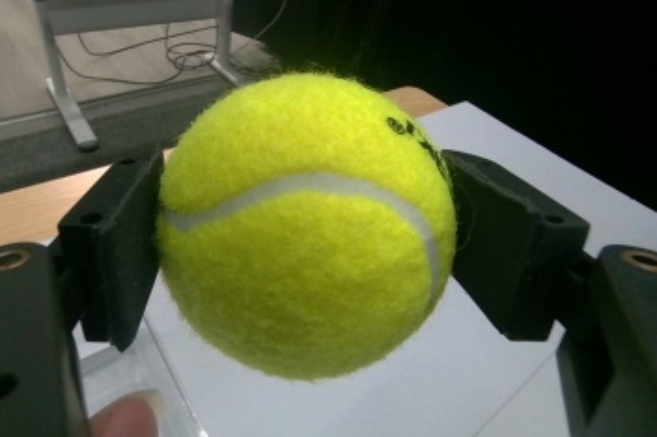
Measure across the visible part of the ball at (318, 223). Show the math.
True size ~ 6.5 cm
Opposite edges: (161, 250), (451, 201)
Apparent size = sqrt((451 - 161)**2 + (250 - 201)**2) = 294 px
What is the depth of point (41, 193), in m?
0.40
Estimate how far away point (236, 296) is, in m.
0.08
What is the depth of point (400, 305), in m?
0.08
